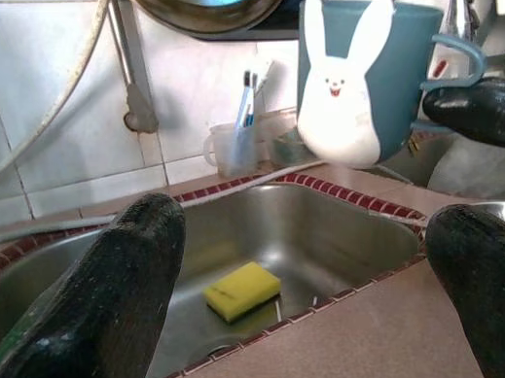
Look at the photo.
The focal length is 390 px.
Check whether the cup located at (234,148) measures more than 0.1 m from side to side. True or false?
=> false
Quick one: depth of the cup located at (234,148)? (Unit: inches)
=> 24.0 in
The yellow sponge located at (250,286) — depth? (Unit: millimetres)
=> 564 mm
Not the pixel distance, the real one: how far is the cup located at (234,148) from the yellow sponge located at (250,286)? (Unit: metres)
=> 0.211 m
